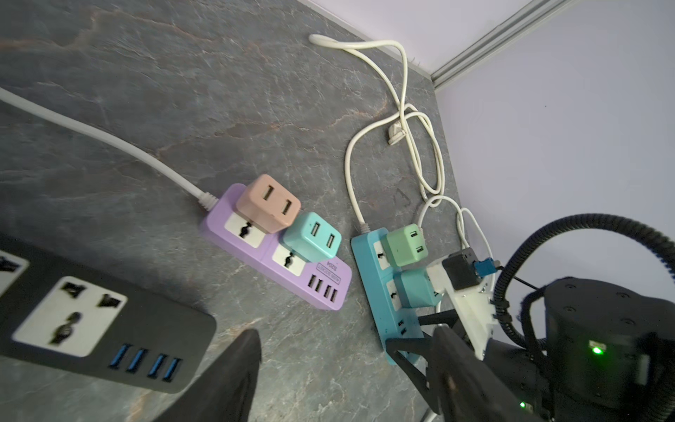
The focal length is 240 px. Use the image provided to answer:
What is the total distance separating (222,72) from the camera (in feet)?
0.86

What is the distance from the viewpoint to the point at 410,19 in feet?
1.56

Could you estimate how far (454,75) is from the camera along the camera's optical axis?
0.63 m

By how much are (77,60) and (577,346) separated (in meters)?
0.42

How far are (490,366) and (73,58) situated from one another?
0.43 m

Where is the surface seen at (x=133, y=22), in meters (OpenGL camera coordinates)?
(-0.193, 0.159, -0.218)

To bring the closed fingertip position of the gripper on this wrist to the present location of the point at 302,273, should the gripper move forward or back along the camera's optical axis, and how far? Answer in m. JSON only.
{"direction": "forward", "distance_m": 0.143}

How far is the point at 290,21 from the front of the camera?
34.3 cm

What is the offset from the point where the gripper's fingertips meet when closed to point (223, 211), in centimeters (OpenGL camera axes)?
(-10.1, 4.7, -11.0)

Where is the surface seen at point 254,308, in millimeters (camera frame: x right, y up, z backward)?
(-85, -92, -232)

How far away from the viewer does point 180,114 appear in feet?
0.74

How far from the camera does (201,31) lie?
25.6 cm

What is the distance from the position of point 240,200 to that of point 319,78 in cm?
24.4

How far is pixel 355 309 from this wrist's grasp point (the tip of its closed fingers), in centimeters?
22.6

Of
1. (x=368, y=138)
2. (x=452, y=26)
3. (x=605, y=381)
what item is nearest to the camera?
(x=605, y=381)

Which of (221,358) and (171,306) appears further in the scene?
(171,306)

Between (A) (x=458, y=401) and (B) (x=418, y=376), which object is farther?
(B) (x=418, y=376)

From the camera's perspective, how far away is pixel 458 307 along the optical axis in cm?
23.4

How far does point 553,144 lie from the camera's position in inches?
19.88

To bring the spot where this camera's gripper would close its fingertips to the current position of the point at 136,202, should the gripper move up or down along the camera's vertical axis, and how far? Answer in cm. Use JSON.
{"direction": "up", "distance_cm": 5.4}

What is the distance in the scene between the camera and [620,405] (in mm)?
153

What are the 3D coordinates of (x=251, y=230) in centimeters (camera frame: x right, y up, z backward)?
(-8.2, -1.9, -21.5)

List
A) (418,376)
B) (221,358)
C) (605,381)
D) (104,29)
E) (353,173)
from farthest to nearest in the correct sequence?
(353,173), (418,376), (104,29), (605,381), (221,358)

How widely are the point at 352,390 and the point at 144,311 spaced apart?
0.765 feet

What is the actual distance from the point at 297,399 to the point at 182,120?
0.28 meters

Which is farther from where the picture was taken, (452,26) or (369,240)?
(452,26)

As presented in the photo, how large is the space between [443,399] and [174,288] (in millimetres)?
207
